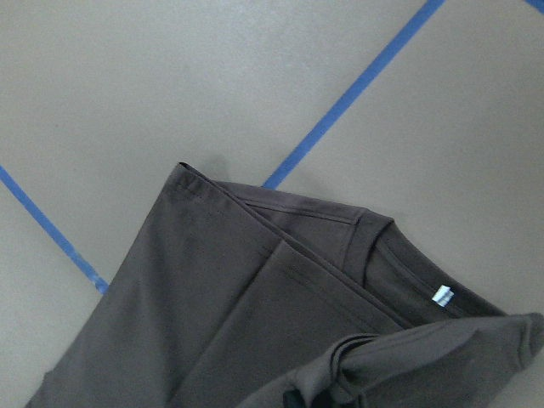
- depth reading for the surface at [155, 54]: 335 mm.
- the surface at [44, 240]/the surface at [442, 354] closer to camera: The surface at [442, 354].
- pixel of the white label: [442, 296]
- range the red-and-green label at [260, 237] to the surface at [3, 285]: Not in view.
